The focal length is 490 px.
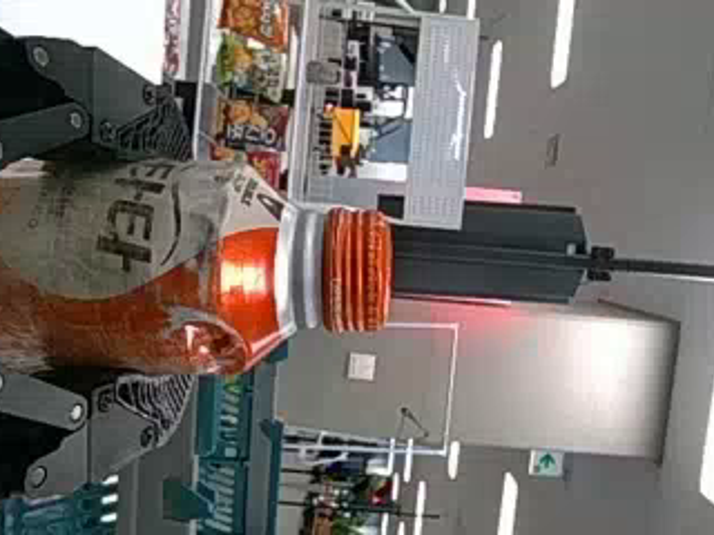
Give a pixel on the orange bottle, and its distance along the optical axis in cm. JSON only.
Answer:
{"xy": [119, 279], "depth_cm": 12.8}

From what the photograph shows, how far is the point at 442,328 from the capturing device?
2369 millimetres

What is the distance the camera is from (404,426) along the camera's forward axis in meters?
2.388

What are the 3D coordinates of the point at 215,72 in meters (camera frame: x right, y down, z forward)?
(-0.431, -0.596, 1.475)

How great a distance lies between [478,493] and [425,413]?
134.97 inches

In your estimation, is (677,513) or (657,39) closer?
(677,513)

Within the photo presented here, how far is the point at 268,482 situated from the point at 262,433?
0.066 metres

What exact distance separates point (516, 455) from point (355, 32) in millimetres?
7679

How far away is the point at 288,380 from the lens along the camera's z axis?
239.5 cm

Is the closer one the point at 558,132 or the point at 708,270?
the point at 708,270

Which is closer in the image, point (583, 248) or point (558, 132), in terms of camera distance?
point (583, 248)

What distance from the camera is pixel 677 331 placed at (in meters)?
2.335

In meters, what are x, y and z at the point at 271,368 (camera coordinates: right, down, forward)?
(-0.106, 0.126, 0.602)

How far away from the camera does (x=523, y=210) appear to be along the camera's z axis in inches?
66.06

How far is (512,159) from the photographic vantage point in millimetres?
5331

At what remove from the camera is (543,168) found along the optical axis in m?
4.387

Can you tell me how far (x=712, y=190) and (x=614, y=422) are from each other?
47.69 inches

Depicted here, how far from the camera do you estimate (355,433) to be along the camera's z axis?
7.878 feet
